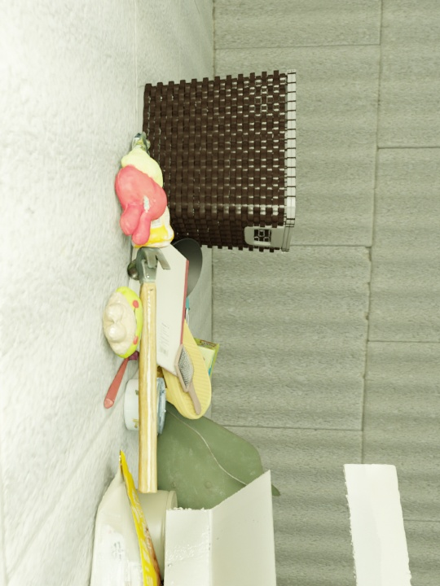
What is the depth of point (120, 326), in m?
0.916
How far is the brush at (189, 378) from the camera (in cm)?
118.3
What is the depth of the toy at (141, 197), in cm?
100.4
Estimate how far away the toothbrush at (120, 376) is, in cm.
101.9
